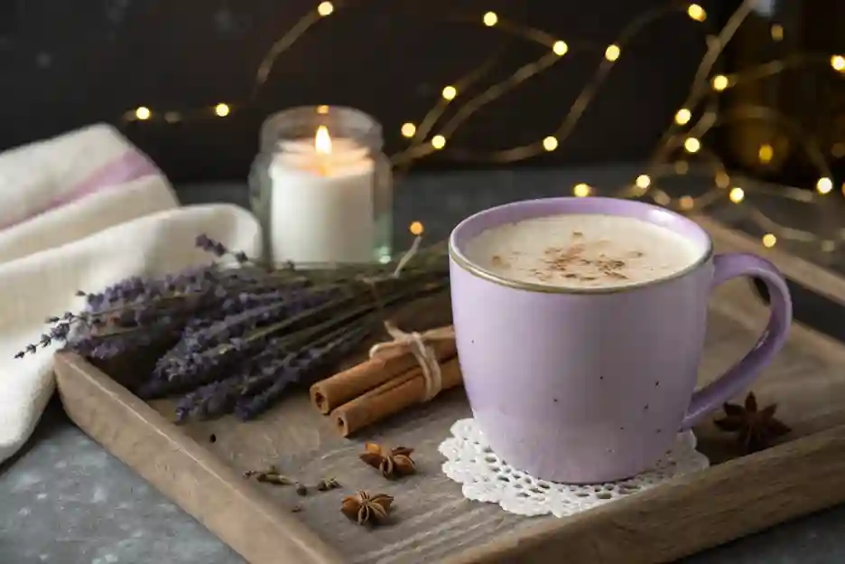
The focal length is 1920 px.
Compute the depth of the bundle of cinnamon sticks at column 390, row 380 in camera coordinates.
74.7 cm
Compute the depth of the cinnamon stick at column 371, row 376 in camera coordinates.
74.3 cm
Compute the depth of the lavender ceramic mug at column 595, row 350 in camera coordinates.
64.7 cm
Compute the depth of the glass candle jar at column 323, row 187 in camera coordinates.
85.5 cm
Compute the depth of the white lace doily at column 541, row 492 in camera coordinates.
67.6 cm
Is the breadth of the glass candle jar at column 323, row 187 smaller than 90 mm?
yes
